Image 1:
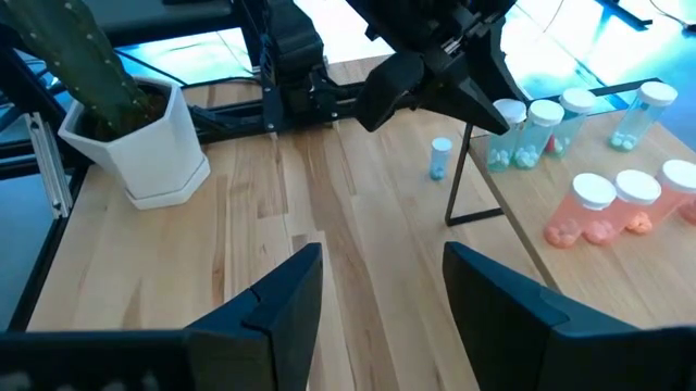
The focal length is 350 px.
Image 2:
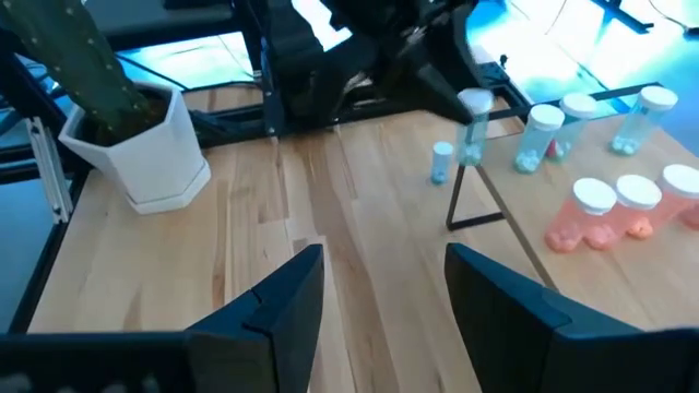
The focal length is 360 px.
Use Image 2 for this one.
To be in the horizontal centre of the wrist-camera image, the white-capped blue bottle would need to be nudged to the left.
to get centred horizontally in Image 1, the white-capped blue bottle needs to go left.
